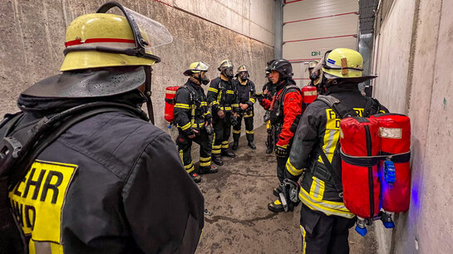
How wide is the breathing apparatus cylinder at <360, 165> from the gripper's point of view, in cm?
16.4 cm.
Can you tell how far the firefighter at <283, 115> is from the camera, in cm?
279.9 cm.
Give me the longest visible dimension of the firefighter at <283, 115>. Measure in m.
1.546 m.
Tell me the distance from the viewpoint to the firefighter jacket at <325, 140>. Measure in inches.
59.0 in.
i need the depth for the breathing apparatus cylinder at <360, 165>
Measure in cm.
119.7 cm.
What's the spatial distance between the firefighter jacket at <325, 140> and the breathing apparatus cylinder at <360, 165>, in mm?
320 mm.
